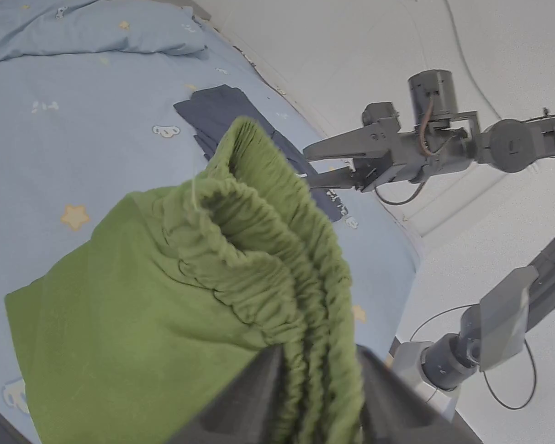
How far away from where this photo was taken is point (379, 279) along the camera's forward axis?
0.475 m

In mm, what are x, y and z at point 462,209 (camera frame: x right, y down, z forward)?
(546, -39, 574)

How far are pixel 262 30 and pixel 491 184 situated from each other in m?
1.035

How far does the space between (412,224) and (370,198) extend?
0.574 feet

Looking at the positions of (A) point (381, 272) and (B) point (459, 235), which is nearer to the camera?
(A) point (381, 272)

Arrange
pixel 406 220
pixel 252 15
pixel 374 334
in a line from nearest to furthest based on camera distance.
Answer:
pixel 374 334
pixel 406 220
pixel 252 15

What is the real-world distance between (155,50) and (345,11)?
614mm

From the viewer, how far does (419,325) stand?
29.57 inches

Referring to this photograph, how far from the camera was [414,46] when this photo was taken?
1.727ft

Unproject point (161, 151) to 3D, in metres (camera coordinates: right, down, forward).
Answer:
(-0.199, -0.118, 0.382)

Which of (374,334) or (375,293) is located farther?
(375,293)

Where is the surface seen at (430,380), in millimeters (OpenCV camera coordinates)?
(242, 265, 292)

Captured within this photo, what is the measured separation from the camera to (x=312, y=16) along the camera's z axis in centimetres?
69.1

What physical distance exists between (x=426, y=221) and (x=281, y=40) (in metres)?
0.871

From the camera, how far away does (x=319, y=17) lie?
678 mm

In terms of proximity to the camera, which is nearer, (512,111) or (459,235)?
(512,111)

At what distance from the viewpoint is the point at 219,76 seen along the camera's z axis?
26.11 inches

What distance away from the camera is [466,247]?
584 millimetres

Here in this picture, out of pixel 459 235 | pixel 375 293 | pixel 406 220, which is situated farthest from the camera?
pixel 406 220

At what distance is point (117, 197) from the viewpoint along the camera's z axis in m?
0.295

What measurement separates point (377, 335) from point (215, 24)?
1449 mm

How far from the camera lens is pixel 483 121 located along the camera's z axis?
1.544ft

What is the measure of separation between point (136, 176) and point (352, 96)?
26.83 inches
